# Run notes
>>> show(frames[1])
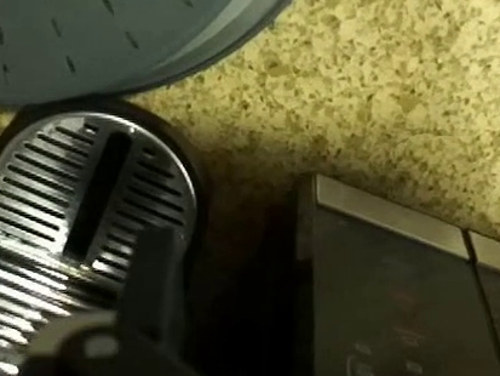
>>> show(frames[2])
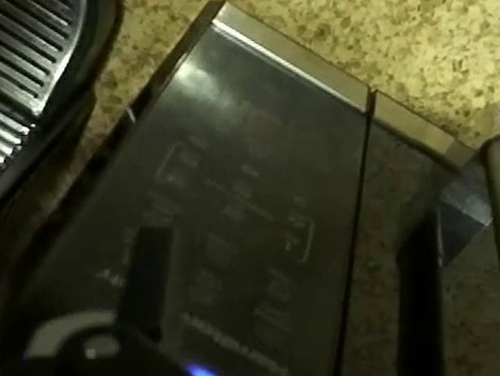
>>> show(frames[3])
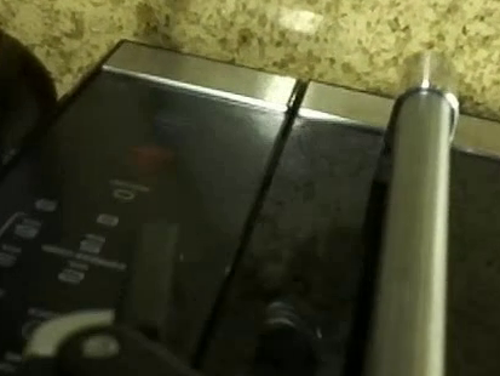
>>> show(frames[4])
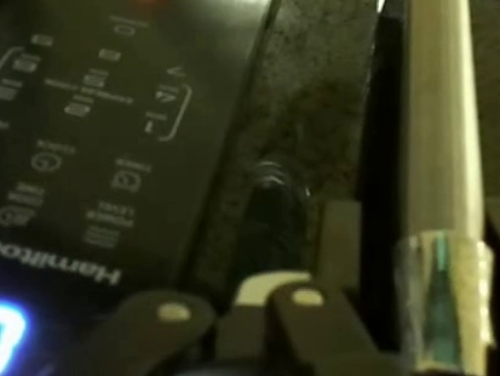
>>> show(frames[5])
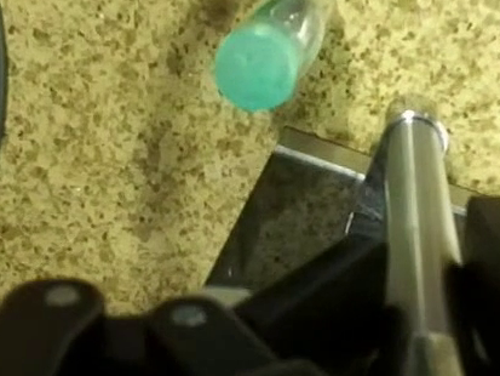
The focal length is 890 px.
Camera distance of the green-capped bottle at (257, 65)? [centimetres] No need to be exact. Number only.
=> 24
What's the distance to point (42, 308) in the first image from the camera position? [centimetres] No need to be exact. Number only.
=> 37
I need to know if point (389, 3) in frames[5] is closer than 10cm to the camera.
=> No.
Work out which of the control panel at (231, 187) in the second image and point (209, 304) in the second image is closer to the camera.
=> point (209, 304) in the second image
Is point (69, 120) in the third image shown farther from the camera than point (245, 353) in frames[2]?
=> Yes.
